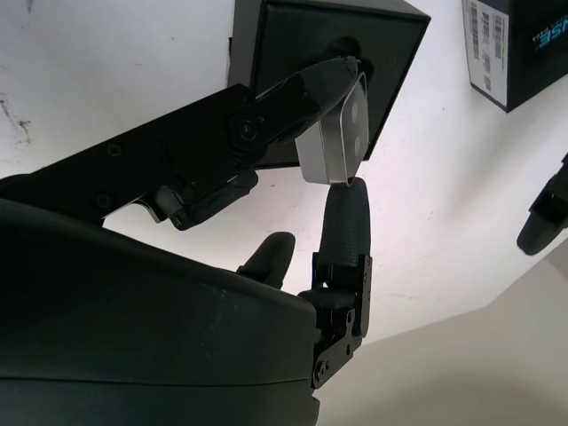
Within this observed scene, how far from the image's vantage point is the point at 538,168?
0.41m

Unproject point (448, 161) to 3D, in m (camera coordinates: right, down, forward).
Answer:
(0.148, -0.050, 0.328)

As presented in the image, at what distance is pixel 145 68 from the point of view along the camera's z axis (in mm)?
172

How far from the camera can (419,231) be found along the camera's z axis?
0.41 meters

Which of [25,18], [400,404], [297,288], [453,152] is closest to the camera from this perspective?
[25,18]

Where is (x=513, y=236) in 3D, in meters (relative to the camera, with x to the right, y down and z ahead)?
(0.350, 0.036, 0.546)

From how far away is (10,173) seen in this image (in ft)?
0.61

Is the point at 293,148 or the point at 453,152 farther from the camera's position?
the point at 453,152

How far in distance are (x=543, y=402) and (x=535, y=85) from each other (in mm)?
993

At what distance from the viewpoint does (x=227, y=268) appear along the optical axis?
0.33 meters

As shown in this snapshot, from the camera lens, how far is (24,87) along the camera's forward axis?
0.16m

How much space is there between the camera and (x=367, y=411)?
2.989ft

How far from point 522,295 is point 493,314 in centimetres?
11.3

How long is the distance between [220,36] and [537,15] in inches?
6.63

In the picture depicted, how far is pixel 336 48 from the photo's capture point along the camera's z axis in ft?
0.51

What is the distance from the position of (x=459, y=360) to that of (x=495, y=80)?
976 mm

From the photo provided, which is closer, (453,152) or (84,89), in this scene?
(84,89)

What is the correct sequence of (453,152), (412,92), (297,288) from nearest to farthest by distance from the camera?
(412,92), (453,152), (297,288)

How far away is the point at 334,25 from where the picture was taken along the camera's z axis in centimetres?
14.7

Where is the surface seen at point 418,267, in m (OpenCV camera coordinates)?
(0.182, 0.077, 0.499)

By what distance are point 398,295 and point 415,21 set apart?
468 mm

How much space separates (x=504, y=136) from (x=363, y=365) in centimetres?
70.5

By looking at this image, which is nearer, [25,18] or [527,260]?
[25,18]
